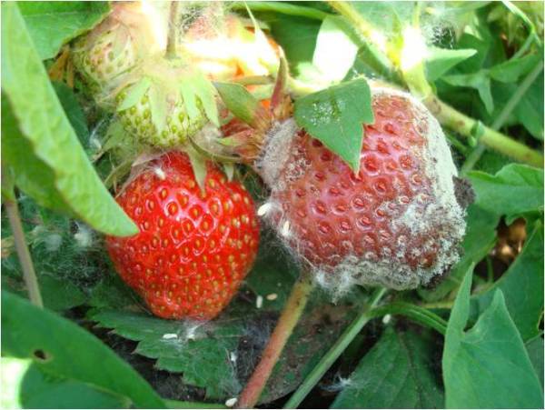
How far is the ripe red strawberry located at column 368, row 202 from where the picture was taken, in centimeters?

22.4

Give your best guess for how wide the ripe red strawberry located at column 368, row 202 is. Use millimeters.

35

